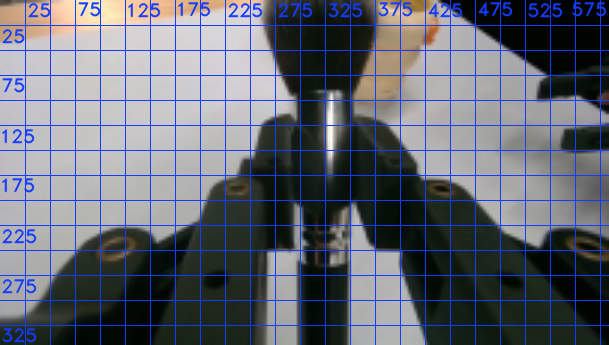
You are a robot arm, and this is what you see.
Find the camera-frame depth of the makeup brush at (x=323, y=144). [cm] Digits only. 10.1
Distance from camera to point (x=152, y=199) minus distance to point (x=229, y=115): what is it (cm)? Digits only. -6.4
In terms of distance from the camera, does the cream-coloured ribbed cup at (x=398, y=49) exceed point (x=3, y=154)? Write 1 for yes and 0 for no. 1
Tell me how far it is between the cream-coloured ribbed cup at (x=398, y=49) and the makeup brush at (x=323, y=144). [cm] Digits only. 23.0
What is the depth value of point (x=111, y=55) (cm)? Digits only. 29.9
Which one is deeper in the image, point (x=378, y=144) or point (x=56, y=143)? point (x=56, y=143)
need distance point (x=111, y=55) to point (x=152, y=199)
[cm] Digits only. 17.1
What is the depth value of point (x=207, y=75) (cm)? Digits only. 31.2
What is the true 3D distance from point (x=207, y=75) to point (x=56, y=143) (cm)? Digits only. 14.1
